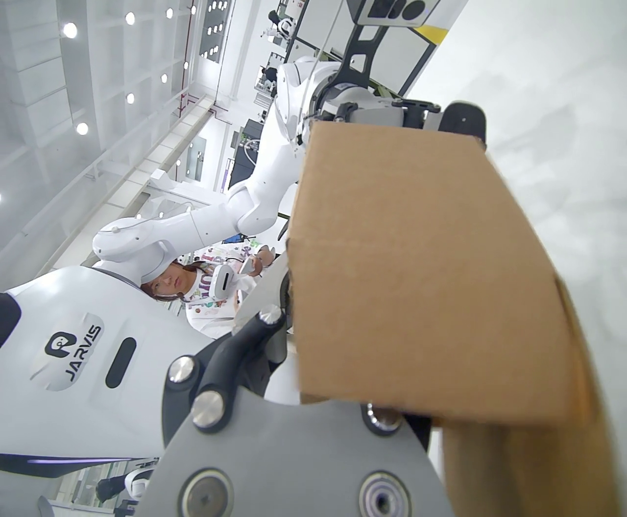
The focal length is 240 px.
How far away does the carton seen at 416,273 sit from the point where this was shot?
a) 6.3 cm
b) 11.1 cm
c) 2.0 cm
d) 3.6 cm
a) 6.3 cm

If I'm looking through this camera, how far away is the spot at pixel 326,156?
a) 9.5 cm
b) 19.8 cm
a) 9.5 cm

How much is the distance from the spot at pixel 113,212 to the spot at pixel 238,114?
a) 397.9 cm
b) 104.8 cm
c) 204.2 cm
a) 397.9 cm

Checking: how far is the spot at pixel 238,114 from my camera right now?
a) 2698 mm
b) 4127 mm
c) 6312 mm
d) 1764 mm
c) 6312 mm

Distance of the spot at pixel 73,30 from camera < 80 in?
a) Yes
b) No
b) No

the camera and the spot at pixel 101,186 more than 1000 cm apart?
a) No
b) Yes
a) No

